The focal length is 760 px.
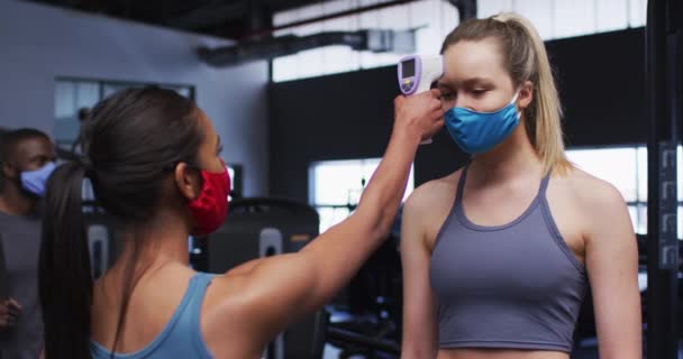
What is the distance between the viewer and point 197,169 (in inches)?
42.8

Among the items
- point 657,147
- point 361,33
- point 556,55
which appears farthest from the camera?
point 361,33

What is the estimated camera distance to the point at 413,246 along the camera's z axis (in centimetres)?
155

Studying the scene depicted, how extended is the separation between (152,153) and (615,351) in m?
0.85

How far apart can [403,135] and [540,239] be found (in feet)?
1.18

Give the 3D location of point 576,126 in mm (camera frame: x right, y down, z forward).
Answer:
(2503, -568, 8109)

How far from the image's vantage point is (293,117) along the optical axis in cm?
1120

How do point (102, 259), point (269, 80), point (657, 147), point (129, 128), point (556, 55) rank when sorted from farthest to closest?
point (269, 80), point (556, 55), point (102, 259), point (657, 147), point (129, 128)

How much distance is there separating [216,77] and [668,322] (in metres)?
9.89

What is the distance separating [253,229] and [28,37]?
767 cm

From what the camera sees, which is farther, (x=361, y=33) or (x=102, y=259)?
(x=361, y=33)

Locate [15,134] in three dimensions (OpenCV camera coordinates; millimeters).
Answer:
(-1183, -165, 2764)

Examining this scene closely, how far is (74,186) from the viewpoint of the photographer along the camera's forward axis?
1.03 metres

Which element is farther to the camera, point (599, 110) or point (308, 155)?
point (308, 155)

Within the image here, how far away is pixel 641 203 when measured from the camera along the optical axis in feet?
24.8

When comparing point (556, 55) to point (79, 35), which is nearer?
point (556, 55)

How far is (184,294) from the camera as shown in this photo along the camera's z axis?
3.34 feet

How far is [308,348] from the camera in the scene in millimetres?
2594

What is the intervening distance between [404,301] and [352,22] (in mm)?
9739

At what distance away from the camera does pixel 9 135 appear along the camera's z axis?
2.78 meters

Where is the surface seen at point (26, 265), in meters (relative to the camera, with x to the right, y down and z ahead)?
(-1.04, 0.28, 2.52)

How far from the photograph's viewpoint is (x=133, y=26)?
10.3 m

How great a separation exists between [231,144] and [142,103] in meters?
10.2
